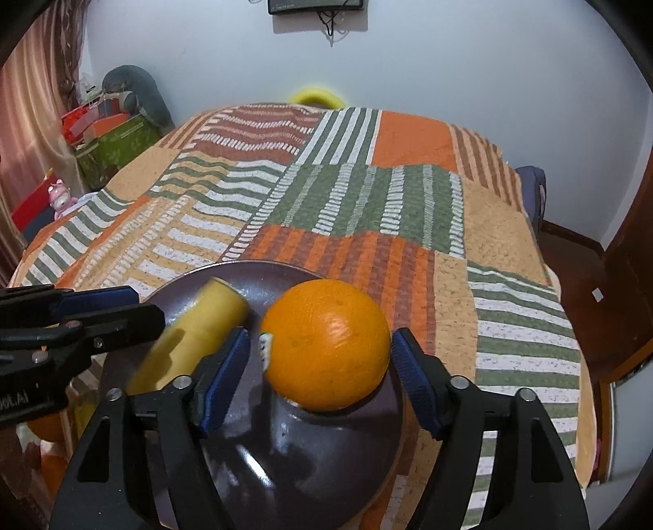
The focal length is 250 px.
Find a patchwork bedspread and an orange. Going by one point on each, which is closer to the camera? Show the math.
Patchwork bedspread: at (407, 208), depth ≈ 22.2 cm
Orange: at (325, 335), depth ≈ 9.6 cm
Compare the depths: 9.6 < 22.2
Answer: orange
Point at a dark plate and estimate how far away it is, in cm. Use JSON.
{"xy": [289, 468], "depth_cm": 10.2}
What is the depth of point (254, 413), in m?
0.123
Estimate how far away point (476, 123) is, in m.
0.835
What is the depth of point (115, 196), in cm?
28.0
